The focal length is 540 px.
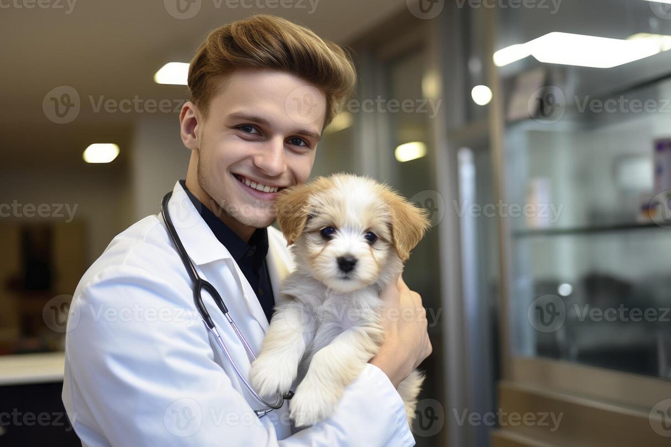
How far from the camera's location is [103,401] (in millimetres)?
1130

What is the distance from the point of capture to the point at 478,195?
13.9ft

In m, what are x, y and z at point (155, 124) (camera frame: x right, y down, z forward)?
(-2.05, -1.13, 6.14)

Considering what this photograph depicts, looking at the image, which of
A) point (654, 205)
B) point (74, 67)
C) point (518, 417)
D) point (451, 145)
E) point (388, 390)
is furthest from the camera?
point (74, 67)

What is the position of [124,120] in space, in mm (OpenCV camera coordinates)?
(-2379, -1162, 6094)

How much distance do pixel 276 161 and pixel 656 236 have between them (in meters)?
2.03

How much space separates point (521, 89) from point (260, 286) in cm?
230

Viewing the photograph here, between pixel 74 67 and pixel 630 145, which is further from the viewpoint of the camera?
pixel 74 67

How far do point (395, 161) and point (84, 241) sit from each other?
3.46 m

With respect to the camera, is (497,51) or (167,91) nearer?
(497,51)

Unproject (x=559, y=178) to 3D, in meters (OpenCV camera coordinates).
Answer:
(1.33, -0.27, 3.20)

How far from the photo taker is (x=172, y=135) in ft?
20.2

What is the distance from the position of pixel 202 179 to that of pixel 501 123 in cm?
225

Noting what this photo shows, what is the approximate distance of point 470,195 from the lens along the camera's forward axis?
4.24 m

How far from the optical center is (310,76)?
1598 mm

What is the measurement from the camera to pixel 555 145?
3232 mm

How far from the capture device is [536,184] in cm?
323

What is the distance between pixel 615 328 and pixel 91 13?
4.26 meters

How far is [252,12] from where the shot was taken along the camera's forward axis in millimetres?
4496

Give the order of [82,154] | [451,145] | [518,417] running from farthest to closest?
1. [82,154]
2. [451,145]
3. [518,417]

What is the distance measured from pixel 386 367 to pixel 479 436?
3.16m

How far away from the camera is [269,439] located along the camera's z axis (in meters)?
1.19

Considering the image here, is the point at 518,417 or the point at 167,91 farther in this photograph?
the point at 167,91
